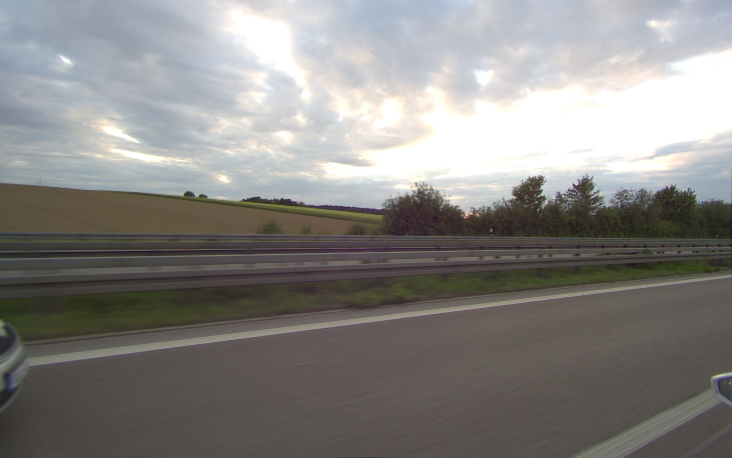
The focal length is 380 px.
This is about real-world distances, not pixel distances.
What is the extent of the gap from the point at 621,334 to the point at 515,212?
122 ft

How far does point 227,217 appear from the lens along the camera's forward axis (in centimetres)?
7155

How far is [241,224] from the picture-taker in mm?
62044

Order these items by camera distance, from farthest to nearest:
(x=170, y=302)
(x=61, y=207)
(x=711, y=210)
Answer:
(x=711, y=210) > (x=61, y=207) > (x=170, y=302)

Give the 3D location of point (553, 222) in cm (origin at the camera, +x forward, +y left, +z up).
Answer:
(4400, -2162, 107)

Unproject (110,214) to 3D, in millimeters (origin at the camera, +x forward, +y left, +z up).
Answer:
(60235, 41416, 2710)

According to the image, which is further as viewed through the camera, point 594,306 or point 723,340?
point 594,306

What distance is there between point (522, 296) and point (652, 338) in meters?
3.03

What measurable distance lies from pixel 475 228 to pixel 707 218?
202ft

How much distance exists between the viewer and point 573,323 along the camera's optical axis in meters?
6.04

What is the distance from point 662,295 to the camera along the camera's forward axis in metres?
9.03

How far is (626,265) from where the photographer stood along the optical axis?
1436 cm

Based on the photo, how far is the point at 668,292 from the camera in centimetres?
942

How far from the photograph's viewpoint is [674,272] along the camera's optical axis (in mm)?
14225

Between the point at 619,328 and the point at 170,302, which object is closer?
the point at 619,328

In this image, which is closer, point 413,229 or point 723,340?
point 723,340

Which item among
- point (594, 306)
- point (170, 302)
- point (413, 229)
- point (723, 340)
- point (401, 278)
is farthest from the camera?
point (413, 229)

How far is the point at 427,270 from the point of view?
9039mm

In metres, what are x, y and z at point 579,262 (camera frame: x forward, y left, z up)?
(12.44, -6.98, -0.96)

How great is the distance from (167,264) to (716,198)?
9354 cm

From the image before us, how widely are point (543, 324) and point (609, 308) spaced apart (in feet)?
8.11

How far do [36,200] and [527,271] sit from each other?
306 ft

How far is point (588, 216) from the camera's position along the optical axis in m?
48.2
